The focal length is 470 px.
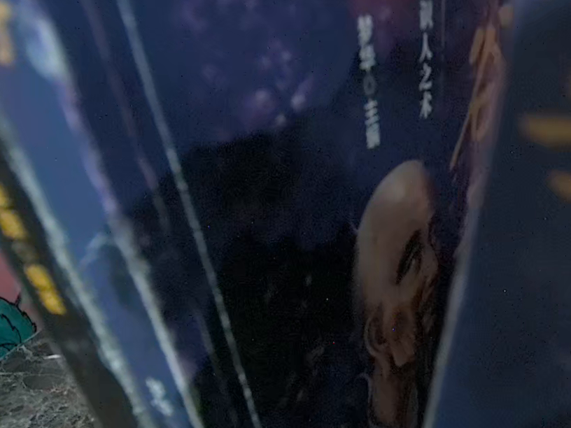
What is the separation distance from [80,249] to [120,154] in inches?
0.47

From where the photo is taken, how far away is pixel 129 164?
58 mm

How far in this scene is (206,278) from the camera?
0.067 meters

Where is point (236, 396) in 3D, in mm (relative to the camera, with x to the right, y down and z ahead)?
(-7, 26, 75)

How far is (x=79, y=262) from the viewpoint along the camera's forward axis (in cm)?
6.2

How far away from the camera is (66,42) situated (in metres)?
0.052

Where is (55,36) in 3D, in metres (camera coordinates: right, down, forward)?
(-0.019, -0.015, 0.052)

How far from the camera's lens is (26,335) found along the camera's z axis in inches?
26.00

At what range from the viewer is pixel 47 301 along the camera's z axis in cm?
7.1

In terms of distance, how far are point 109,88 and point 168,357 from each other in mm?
31

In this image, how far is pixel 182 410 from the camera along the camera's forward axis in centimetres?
7.0

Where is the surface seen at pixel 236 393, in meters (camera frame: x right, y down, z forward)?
(-0.007, 0.026, 0.075)

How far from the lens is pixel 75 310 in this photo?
0.068m

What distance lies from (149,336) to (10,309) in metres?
0.646

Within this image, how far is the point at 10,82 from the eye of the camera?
2.16 inches
